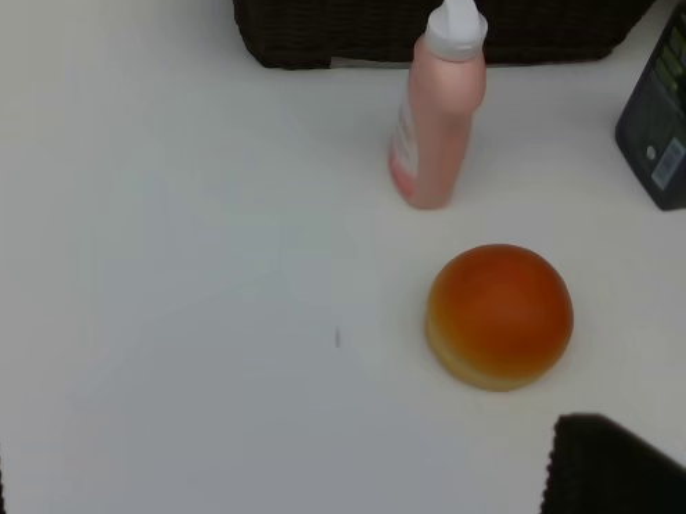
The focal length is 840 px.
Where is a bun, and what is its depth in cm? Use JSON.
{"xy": [498, 316], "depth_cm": 38.5}
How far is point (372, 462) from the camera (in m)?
0.395
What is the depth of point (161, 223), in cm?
47.2
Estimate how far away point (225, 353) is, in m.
0.426
